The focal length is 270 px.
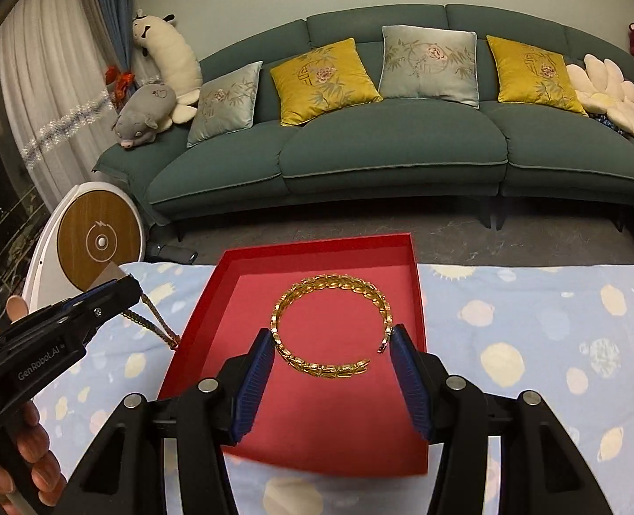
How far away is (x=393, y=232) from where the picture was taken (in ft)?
3.123

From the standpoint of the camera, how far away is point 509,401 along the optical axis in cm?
6.4

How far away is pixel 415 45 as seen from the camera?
2.583ft

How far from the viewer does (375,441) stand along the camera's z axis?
181 mm

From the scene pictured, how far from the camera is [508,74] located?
0.691 metres

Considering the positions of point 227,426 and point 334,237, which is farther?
point 334,237

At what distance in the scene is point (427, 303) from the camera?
0.268 m

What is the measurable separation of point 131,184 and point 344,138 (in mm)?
981

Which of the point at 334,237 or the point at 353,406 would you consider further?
the point at 334,237

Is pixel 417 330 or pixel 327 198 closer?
pixel 417 330

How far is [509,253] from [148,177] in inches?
59.05

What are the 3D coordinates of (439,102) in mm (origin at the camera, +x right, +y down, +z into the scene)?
(447, -581, 813)

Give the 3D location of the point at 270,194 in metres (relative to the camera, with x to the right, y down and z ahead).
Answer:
(-0.159, -0.213, 0.895)

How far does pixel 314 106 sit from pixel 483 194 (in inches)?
27.66

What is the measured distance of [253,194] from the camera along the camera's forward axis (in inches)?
35.30

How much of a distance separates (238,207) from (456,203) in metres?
0.860

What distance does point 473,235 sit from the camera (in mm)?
833
